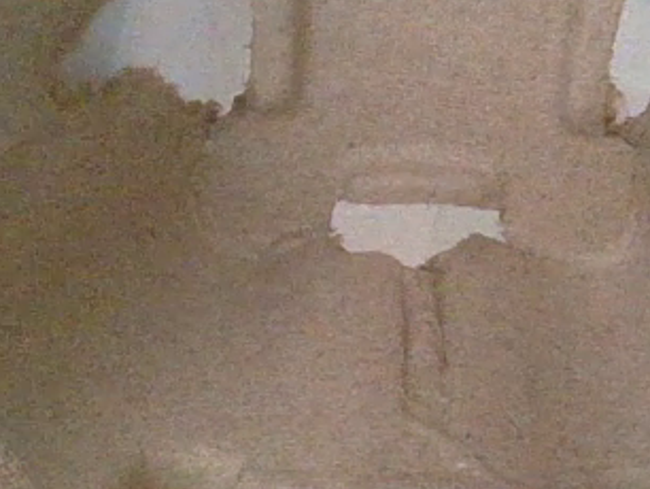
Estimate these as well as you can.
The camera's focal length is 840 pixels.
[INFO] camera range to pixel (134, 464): 8.7 centimetres
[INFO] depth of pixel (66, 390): 8.7 centimetres
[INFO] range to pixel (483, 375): 9.2 centimetres
